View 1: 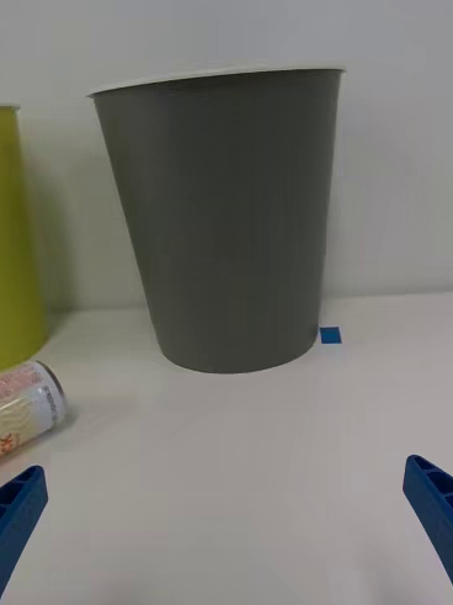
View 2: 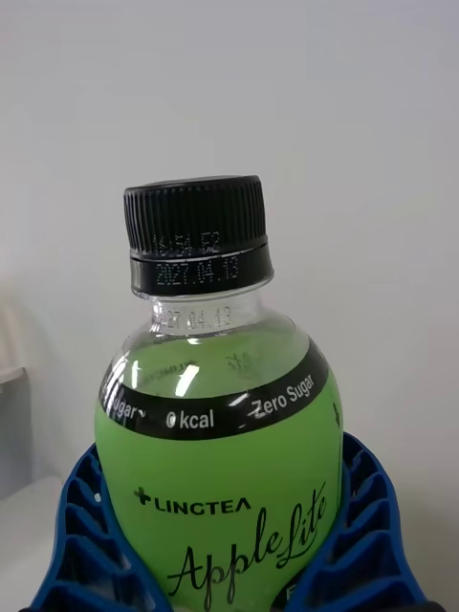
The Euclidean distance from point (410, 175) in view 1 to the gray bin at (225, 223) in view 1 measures 26.0 cm.
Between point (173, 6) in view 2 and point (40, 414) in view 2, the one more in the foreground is point (173, 6) in view 2.
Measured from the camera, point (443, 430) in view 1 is 31.5 cm away.
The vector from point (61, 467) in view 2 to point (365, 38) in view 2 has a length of 93.4 cm.
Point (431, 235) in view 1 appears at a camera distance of 53.5 cm.
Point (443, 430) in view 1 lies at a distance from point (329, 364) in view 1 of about 11.8 cm.
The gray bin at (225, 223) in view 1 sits 35.5 cm from the camera.
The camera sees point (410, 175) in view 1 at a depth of 51.3 cm.
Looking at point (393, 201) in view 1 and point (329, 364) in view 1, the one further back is point (393, 201) in view 1.
